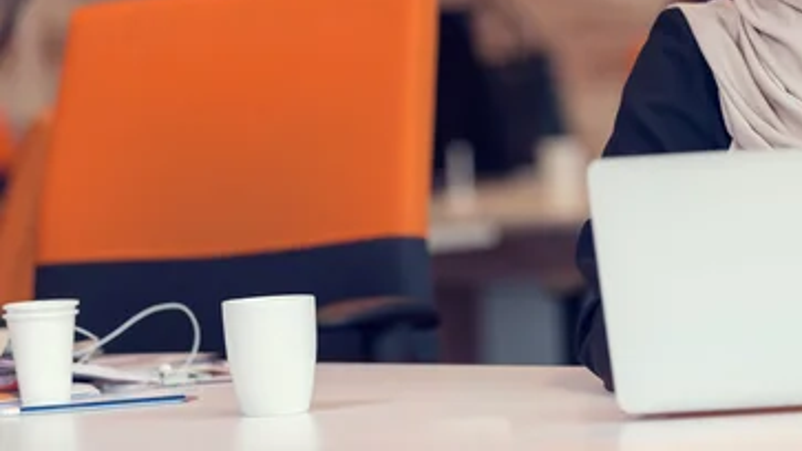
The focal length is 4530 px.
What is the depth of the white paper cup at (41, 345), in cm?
421.2
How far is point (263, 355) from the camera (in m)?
4.000
